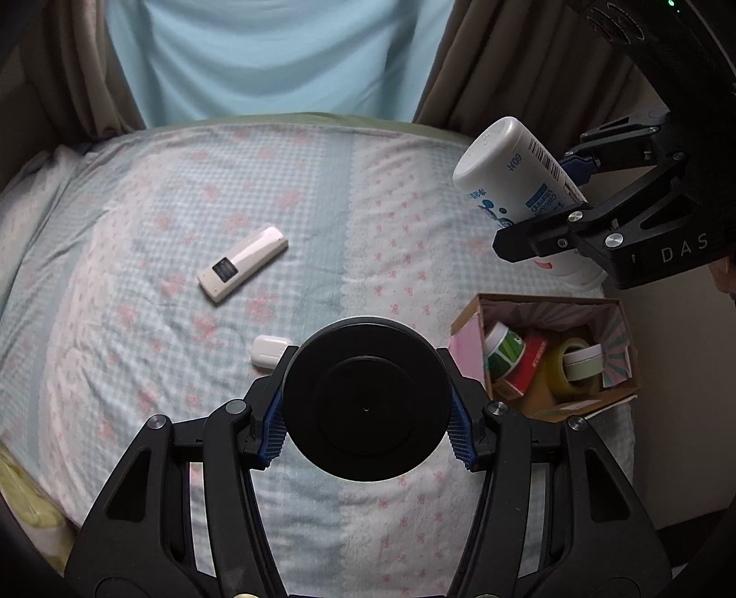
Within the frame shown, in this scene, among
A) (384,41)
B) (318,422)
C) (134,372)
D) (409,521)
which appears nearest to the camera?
(318,422)

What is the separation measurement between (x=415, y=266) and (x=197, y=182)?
481mm

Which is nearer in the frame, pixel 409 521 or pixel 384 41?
pixel 409 521

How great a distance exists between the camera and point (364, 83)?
793 mm

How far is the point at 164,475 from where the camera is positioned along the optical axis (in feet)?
0.133

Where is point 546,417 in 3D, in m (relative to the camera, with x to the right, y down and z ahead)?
(0.234, 0.179, 0.288)

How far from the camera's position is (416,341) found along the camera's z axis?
3.04 inches

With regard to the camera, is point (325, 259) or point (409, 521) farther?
point (325, 259)

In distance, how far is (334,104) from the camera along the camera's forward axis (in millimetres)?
858

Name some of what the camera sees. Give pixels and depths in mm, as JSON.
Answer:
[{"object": "bed", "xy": [138, 276], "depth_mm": 380}, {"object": "black-lidded jar", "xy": [366, 400], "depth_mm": 71}, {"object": "cardboard box", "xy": [552, 313], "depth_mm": 371}]

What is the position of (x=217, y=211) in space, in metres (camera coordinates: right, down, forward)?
(-0.283, -0.130, 0.466)

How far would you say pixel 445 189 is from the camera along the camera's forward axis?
1.860ft

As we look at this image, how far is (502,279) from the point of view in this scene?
46.5 cm

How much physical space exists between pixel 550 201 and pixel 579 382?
395mm

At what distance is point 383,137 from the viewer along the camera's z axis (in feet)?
2.052

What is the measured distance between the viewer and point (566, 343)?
0.369m

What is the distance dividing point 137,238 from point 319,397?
570mm

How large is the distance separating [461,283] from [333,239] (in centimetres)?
22.3
